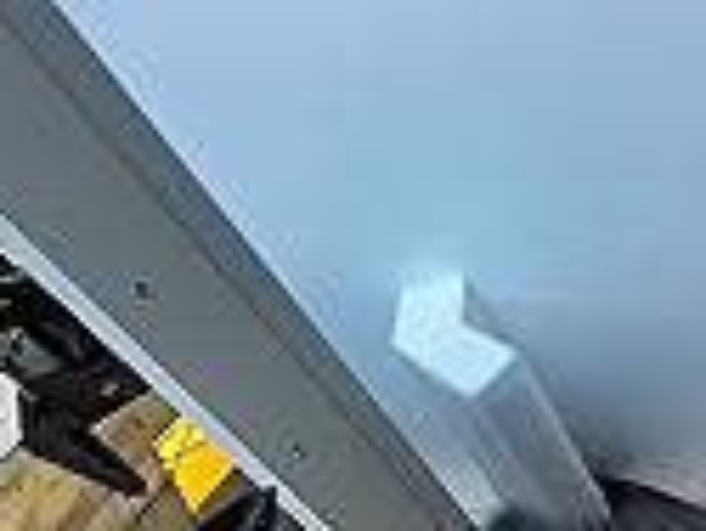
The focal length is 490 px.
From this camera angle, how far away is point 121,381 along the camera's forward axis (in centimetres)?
34.6

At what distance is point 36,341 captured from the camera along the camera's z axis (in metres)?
0.345

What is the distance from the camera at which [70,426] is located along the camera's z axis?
313 millimetres

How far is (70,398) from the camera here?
324mm

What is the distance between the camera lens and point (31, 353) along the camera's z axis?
0.342 metres

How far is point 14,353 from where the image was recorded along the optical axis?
0.341 metres
